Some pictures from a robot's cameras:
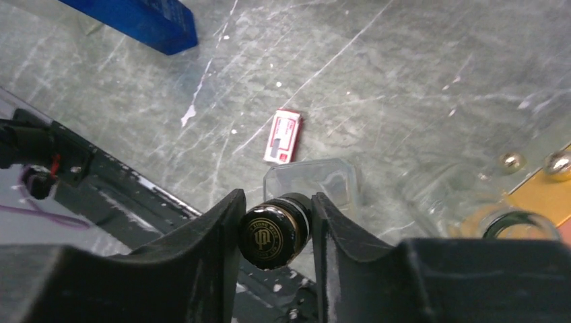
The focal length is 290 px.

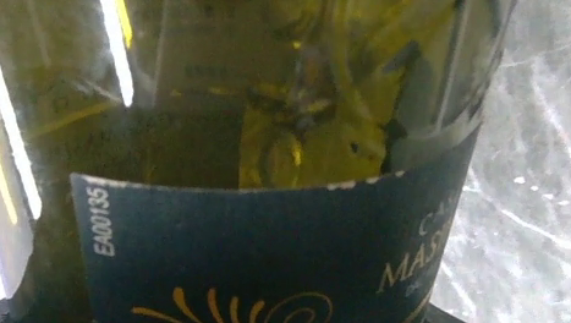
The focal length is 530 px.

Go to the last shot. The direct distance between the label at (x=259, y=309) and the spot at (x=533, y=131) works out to 281 mm.
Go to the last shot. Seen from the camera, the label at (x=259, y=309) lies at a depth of 58 mm.
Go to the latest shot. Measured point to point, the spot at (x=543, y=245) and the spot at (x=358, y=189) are 282 mm apart.
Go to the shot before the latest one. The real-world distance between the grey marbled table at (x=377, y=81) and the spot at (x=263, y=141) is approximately 175 mm.
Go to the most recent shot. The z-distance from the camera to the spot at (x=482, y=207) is 343 mm.
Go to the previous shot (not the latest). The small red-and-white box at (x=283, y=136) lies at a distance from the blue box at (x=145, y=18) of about 227 mm.
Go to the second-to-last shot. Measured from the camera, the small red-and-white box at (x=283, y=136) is 396 mm away.
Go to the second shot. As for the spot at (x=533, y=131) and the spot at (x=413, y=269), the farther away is the spot at (x=533, y=131).
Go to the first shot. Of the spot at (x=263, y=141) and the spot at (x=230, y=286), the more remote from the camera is the spot at (x=263, y=141).
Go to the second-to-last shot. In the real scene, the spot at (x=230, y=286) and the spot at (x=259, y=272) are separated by 334 mm, point to point.
